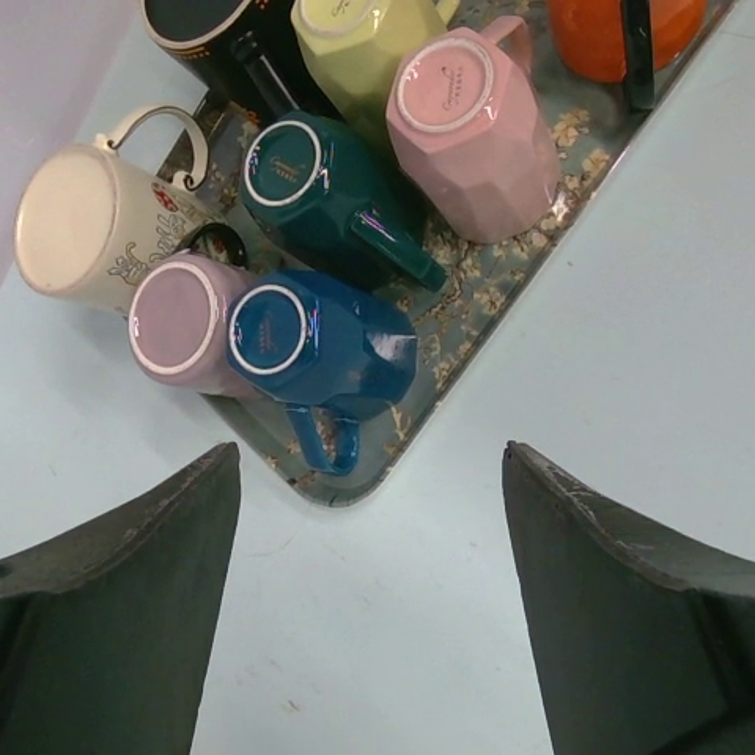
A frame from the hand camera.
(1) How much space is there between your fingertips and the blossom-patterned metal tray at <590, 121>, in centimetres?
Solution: 31.3
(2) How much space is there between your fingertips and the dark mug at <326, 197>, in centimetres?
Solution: 20.5
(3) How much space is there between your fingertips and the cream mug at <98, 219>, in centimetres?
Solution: 31.1
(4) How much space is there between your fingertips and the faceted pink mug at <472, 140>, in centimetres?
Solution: 19.7
